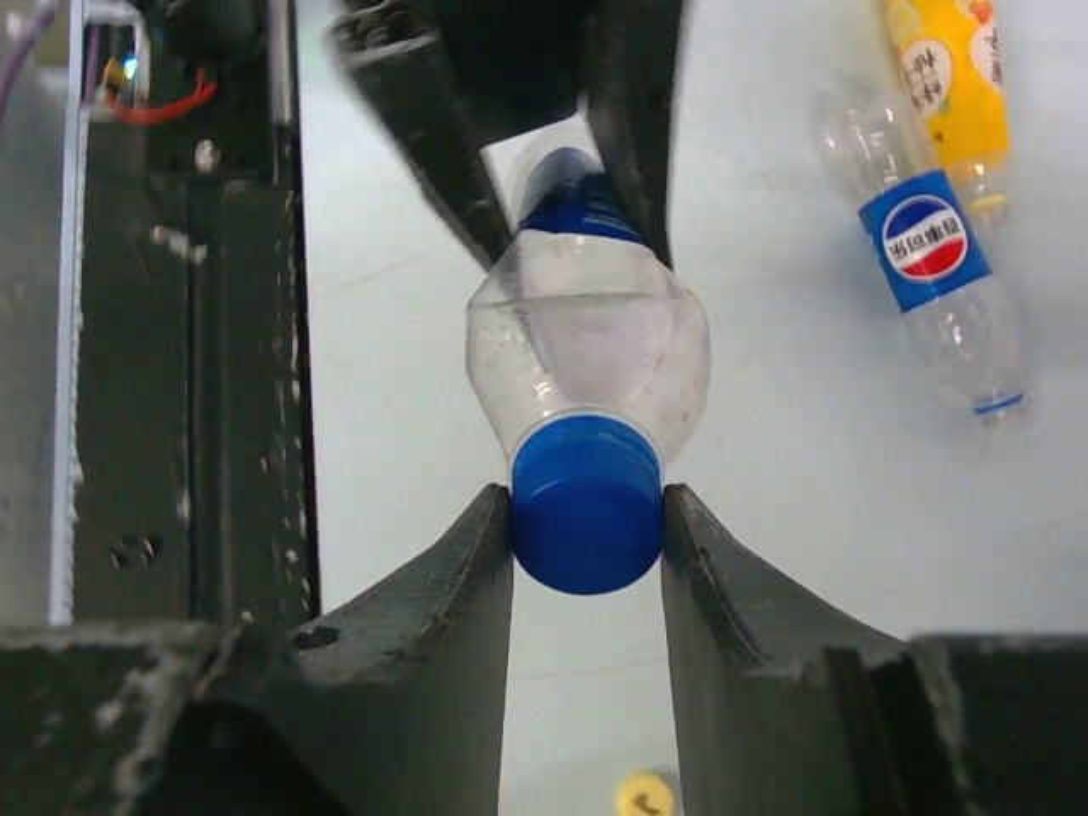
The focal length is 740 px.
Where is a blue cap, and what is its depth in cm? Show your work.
Location: (587, 500)
Opposite edges: (586, 417), (586, 594)
Apparent span = 594 - 417 = 177 px
Real span: about 3.3 cm
Depth = focal length * real span / apparent span = 740 * 3.3 / 177 = 13.8 cm
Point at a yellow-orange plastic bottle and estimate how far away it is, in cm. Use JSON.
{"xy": [952, 85], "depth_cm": 48.5}
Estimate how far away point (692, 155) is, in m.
0.50
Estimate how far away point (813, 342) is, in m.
0.48
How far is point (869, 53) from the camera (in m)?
0.54
